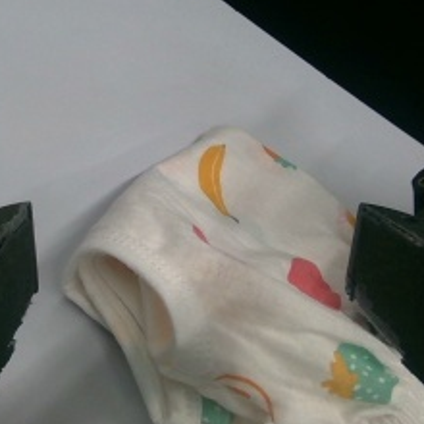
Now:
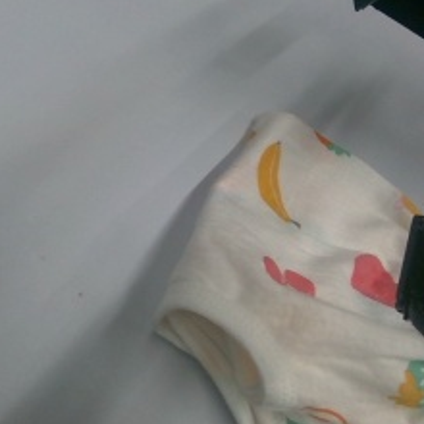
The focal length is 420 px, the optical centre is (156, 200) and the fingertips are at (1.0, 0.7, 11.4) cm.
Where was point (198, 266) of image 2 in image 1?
[121, 217]
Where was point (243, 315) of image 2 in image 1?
[163, 263]
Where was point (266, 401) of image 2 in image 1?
[177, 360]
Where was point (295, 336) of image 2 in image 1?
[218, 293]
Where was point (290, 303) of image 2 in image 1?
[215, 260]
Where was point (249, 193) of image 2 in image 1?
[188, 181]
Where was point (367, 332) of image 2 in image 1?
[297, 303]
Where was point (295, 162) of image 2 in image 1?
[239, 166]
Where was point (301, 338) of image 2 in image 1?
[224, 296]
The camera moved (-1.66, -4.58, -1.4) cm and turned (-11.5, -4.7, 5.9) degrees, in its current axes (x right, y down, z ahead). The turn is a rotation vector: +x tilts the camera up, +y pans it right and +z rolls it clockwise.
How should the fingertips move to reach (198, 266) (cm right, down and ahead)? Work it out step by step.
Same point in image 1: (121, 217)
Lens distortion: small
Without the rotation = (121, 217) rotated by (11.5, 4.7, -5.9) degrees = (153, 134)
Disparity in y = 134 - 266 = -132 px
Pixels from centre = 134 - 200 = -66 px
Depth = (focal length × move down - pixels from centre × move ahead) / disparity = (420 × (-4.58) - (-66) × (-1.4)) / (-132) = (-1923.6 - 92.4) / (-132) = -2016 / (-132) = 15.3 cm
Right of the camera = (x - centre x) × depth / focal length = (198 - 156) × 15.3 / 420 = 1.5 cm
Down from the camera = (y - centre y) × depth / focal length = (266 - 200) × 15.3 / 420 = 2.4 cm
Offset = (right, down, depth) - fingertips = (1.5, 2.4, 15.3) - (1.0, 0.7, 11.4) = (0.5, 1.7, 3.9) cm
Between the fingers? no
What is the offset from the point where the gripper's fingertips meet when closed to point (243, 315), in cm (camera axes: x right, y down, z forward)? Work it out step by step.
Same point in image 1: (163, 263)
Lens distortion: small
Without the rotation = (163, 263) rotated by (11.5, 4.7, -5.9) degrees = (199, 176)
Disparity in y = 176 - 315 = -139 px
Pixels from centre = 176 - 200 = -24 px
Depth = (focal length × move down - pixels from centre × move ahead) / disparity = (420 × (-4.58) - (-24) × (-1.4)) / (-139) = (-1923.6 - 33.6) / (-139) = -1957.2 / (-139) = 14.1 cm
Right of the camera = (x - centre x) × depth / focal length = (243 - 156) × 14.1 / 420 = 2.9 cm
Down from the camera = (y - centre y) × depth / focal length = (315 - 200) × 14.1 / 420 = 3.9 cm
Offset = (right, down, depth) - fingertips = (2.9, 3.9, 14.1) - (1.0, 0.7, 11.4) = (1.9, 3.2, 2.7) cm
Between the fingers? no
